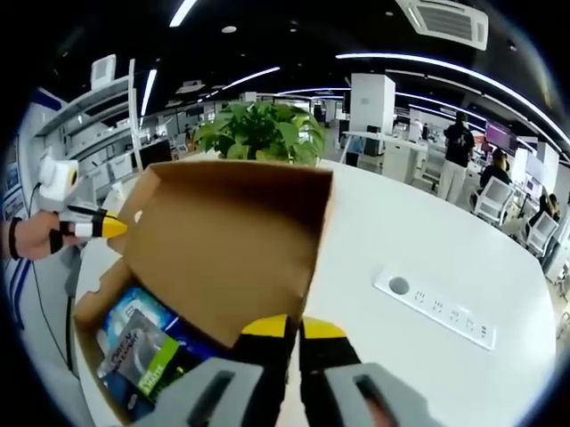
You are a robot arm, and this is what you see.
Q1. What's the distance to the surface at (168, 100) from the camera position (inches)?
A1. 146.1

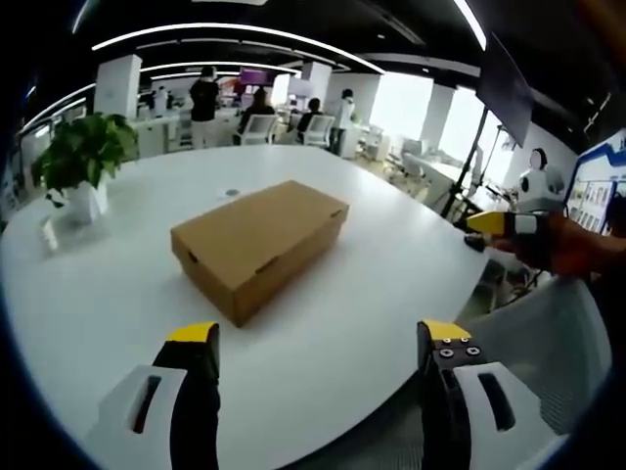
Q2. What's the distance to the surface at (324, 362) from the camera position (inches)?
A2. 9.3

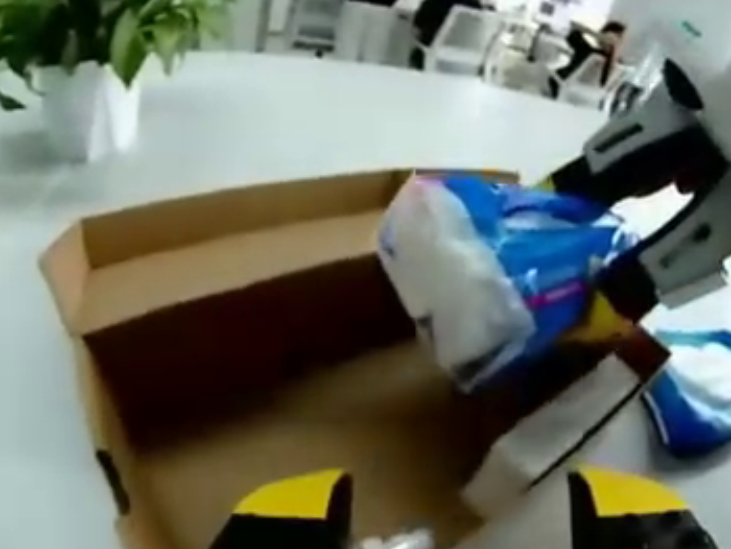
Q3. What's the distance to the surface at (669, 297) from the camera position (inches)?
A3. 6.0

